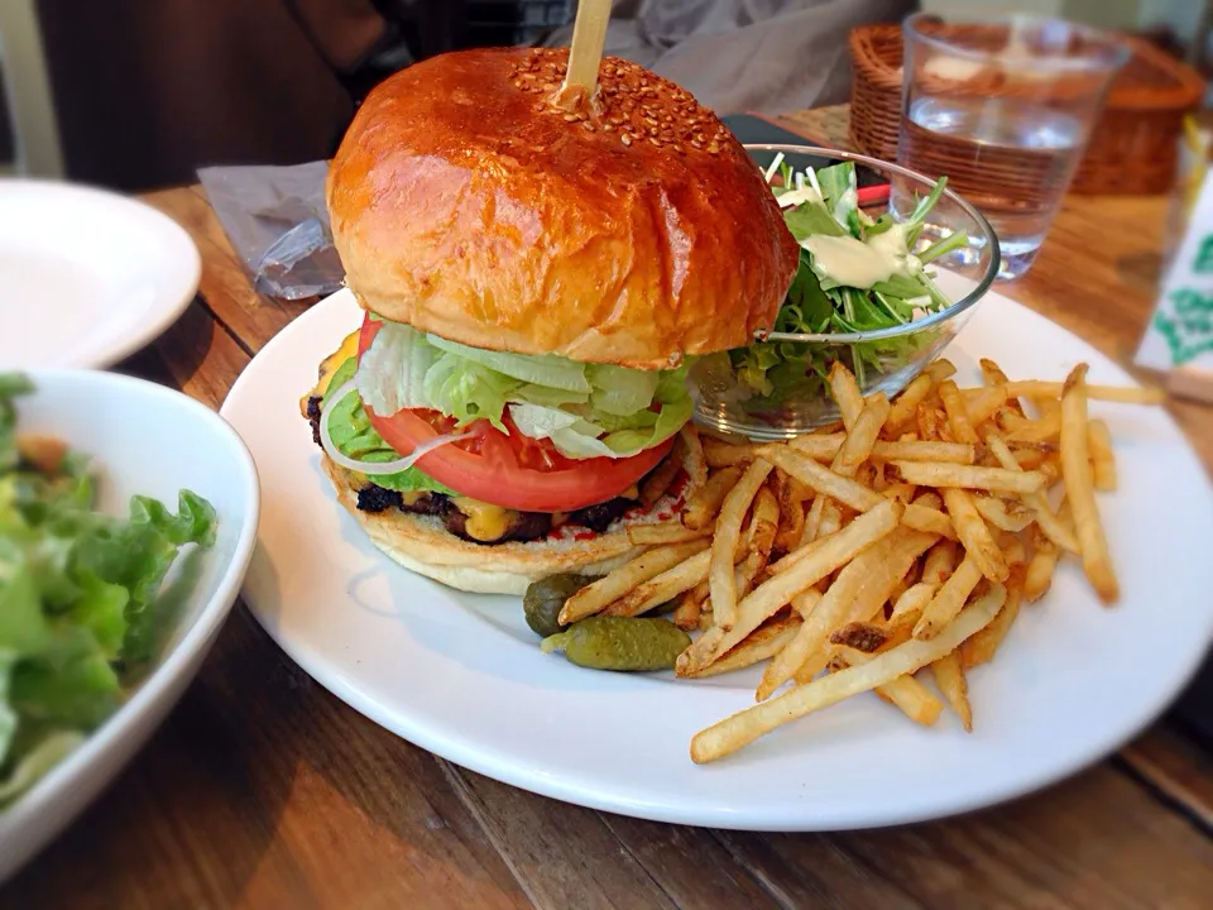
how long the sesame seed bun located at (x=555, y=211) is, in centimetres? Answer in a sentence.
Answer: I make the sesame seed bun located at (x=555, y=211) about 10.8 centimetres.
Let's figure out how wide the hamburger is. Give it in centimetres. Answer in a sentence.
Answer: That'd be about 9.9 centimetres.
